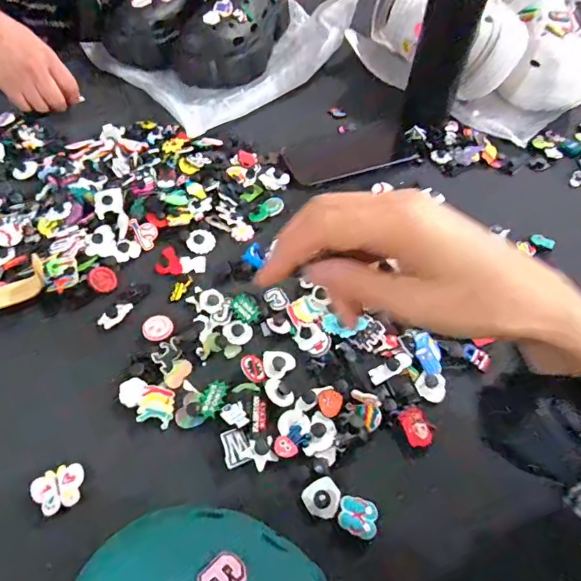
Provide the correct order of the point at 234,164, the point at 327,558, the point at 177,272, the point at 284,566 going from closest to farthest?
the point at 284,566, the point at 327,558, the point at 177,272, the point at 234,164

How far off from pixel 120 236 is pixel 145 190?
70 millimetres

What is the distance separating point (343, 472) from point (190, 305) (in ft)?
0.647

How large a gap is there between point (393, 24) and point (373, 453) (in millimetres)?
591

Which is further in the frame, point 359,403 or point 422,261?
point 359,403

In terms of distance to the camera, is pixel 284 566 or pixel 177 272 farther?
pixel 177 272

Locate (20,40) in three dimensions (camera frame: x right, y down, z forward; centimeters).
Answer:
(-32.1, -29.6, 53.7)

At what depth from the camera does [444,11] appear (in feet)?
1.785

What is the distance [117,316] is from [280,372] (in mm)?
158

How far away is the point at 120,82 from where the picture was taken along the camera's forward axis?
65.8cm

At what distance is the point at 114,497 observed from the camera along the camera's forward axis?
0.356 m

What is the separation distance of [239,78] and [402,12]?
0.242 meters

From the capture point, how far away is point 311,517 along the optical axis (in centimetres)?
34.8

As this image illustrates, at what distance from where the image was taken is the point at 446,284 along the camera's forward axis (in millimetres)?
220

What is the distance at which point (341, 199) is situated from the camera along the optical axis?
23.3 cm

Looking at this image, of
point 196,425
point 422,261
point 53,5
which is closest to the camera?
point 422,261

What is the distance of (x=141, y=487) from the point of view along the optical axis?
1.178ft

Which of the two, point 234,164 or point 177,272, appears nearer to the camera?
point 177,272

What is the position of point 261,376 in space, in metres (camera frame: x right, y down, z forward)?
(-0.024, 0.072, 0.406)

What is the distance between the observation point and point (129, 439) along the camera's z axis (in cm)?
37.6

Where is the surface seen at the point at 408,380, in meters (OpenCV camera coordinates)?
(0.099, 0.075, 0.412)

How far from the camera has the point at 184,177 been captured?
0.544 meters

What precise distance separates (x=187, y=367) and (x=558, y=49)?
1.961 ft
